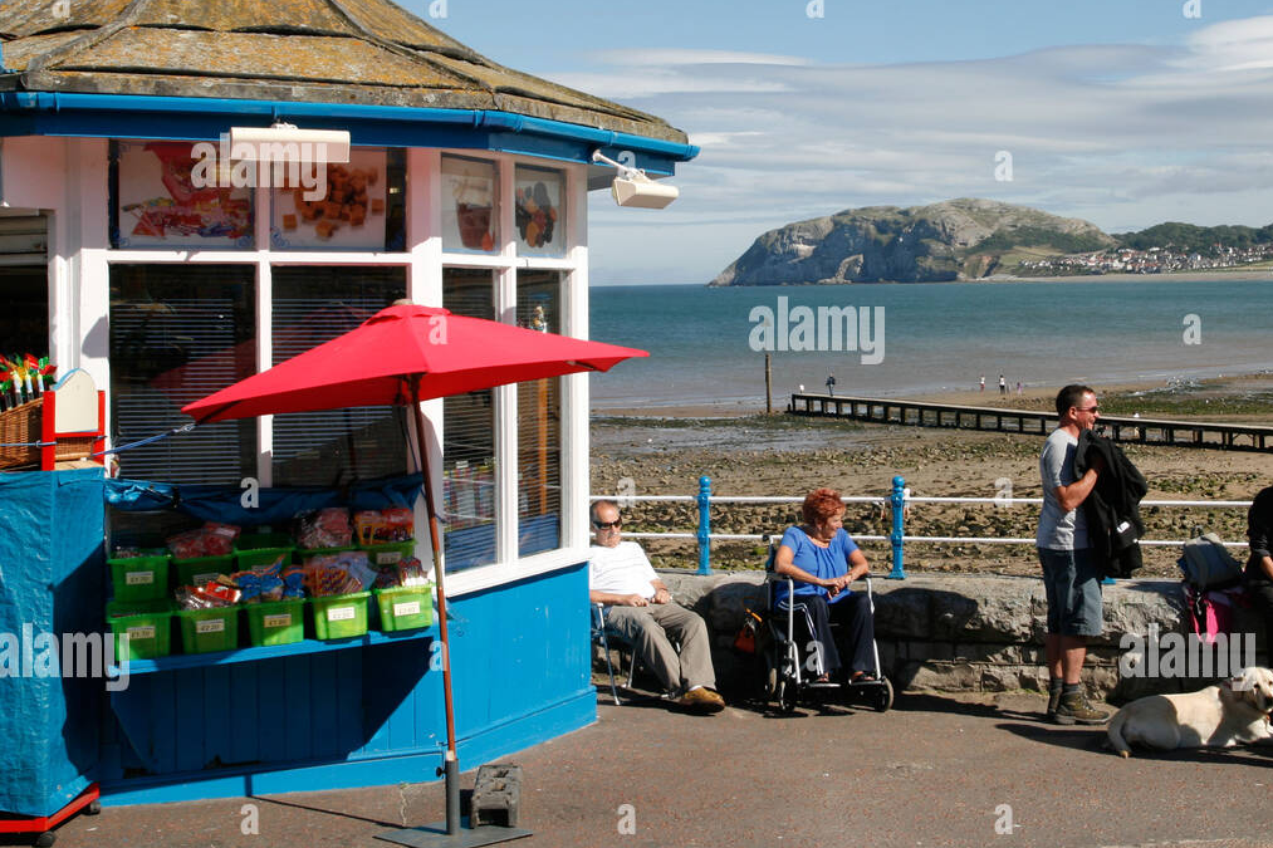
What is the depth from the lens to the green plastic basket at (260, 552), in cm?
637.1
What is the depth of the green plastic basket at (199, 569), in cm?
621.1
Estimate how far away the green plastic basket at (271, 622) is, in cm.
626.2
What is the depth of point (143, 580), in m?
6.109
